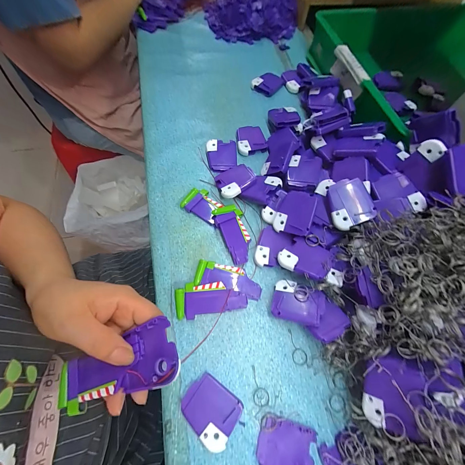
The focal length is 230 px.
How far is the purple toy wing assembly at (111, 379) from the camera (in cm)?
20.2
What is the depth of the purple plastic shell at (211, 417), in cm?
25.2
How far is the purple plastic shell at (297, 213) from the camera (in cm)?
32.2
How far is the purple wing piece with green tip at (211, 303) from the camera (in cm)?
29.7
